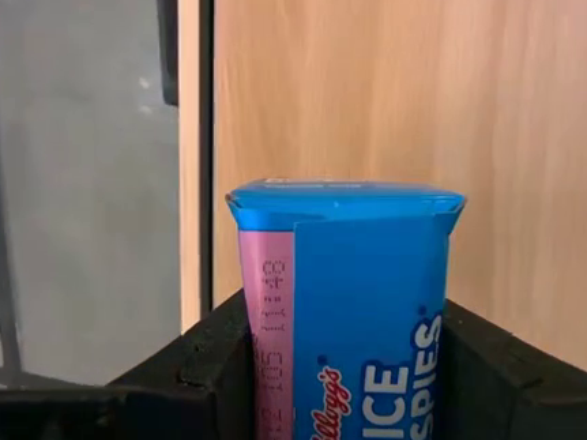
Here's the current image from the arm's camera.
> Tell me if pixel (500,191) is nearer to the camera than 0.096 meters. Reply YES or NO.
NO
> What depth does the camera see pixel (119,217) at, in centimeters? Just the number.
124.4
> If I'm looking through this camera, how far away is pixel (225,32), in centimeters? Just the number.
21.4
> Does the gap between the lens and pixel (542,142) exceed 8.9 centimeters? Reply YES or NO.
YES
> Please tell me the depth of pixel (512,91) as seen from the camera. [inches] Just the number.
7.5
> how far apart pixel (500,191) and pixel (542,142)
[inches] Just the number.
1.1
